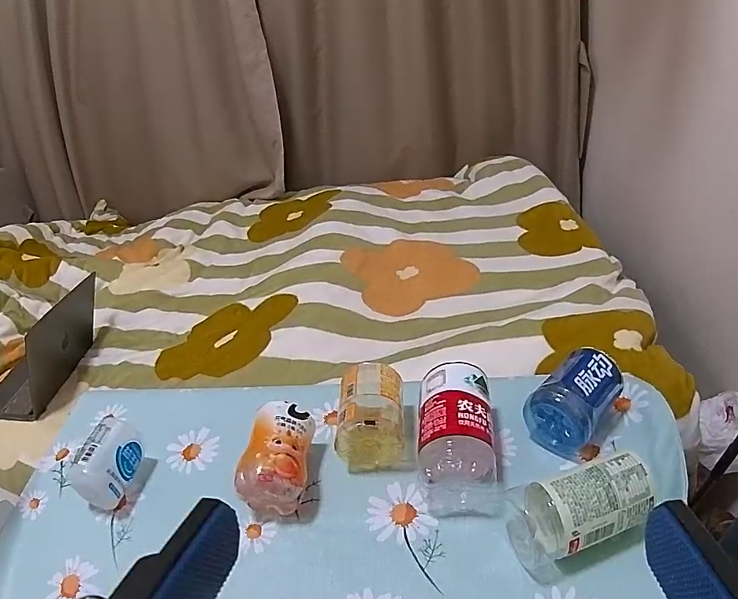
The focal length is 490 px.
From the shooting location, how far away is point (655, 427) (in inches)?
14.95

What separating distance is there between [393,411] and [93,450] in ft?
0.959

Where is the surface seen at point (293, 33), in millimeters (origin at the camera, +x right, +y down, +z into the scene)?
(-258, -837, 1348)

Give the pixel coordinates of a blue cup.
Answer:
(570, 403)

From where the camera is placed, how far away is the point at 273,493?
35.9 centimetres

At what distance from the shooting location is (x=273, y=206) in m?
1.477

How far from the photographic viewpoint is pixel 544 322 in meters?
0.702

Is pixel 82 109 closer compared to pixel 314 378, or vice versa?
pixel 314 378

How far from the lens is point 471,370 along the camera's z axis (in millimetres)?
424

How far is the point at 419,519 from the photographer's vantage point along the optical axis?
1.189ft

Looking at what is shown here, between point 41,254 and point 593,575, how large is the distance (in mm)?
1525

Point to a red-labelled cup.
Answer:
(457, 438)

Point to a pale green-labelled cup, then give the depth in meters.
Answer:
(582, 512), 0.284 meters

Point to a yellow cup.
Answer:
(368, 414)

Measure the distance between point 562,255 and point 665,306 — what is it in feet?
0.962

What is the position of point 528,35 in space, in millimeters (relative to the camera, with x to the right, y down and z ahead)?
(474, -877, 1344)

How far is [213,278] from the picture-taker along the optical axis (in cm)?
117.4

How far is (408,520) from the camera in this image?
0.364 m

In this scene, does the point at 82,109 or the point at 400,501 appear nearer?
the point at 400,501

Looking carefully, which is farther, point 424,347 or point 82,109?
point 82,109

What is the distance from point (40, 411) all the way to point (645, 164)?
4.921ft
